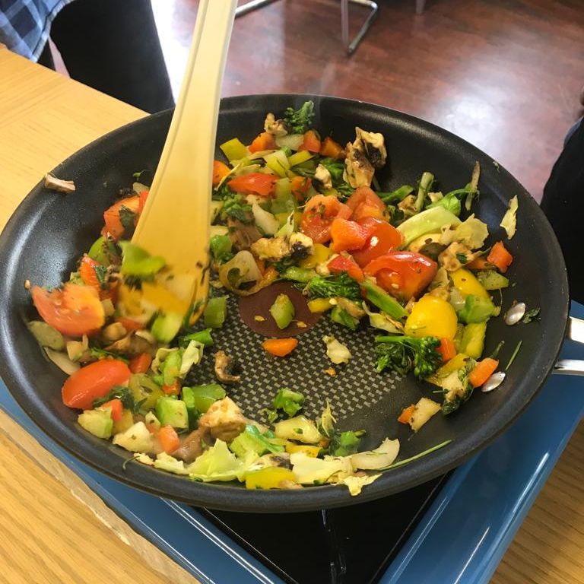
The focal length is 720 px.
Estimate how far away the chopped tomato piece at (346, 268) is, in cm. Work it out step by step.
Edges: (327, 263), (364, 276)
Real span ≈ 2.2 cm
Span in pixels = √((364 - 327)² + (276 - 263)²) = 39 px
Distance from the camera = focal length · real span / span in pixels = 720 · 2.2 / 39 = 40.6 cm
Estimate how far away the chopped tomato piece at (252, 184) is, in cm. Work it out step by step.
Edges: (228, 181), (274, 188)
Real span ≈ 2.8 cm
Span in pixels = √((274 - 228)² + (188 - 181)²) = 47 px
Distance from the camera = focal length · real span / span in pixels = 720 · 2.8 / 47 = 42.9 cm
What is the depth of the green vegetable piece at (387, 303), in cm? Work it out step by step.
Edges: (360, 284), (405, 318)
Real span ≈ 3.1 cm
Span in pixels = √((405 - 360)² + (318 - 284)²) = 56 px
Distance from the camera = focal length · real span / span in pixels = 720 · 3.1 / 56 = 39.9 cm
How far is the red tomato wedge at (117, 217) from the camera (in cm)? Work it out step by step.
Edges: (134, 195), (116, 240)
Real span ≈ 2.8 cm
Span in pixels = √((134 - 116)² + (240 - 195)²) = 48 px
Distance from the camera = focal length · real span / span in pixels = 720 · 2.8 / 48 = 42.0 cm
